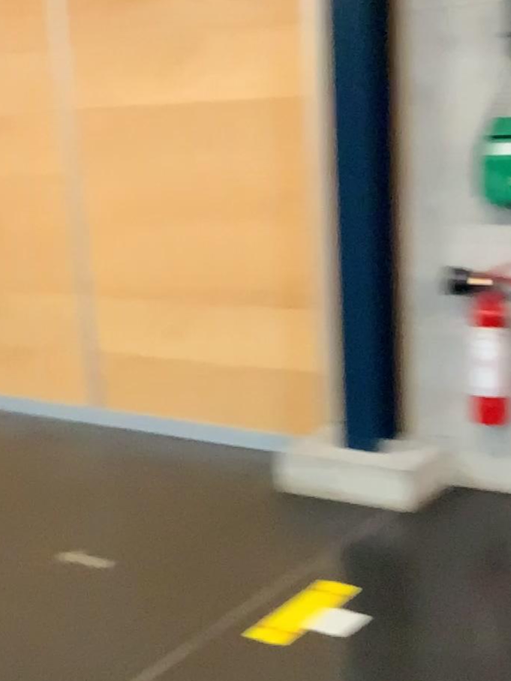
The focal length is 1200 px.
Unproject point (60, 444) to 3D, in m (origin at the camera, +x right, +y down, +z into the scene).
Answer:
(-0.79, 0.42, 4.80)

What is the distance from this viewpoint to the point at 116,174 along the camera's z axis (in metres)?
4.73

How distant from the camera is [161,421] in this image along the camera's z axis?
4783mm

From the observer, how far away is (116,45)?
184 inches

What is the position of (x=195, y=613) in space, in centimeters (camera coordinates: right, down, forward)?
(-16, 75, 325)

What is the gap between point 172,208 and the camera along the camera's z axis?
4630 millimetres

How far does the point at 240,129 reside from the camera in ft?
14.6

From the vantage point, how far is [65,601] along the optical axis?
11.0ft

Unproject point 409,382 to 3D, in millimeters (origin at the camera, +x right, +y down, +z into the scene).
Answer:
(507, 142, 4040)

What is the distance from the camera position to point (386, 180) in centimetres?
420

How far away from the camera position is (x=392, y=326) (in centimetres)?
432

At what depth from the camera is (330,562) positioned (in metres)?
3.55
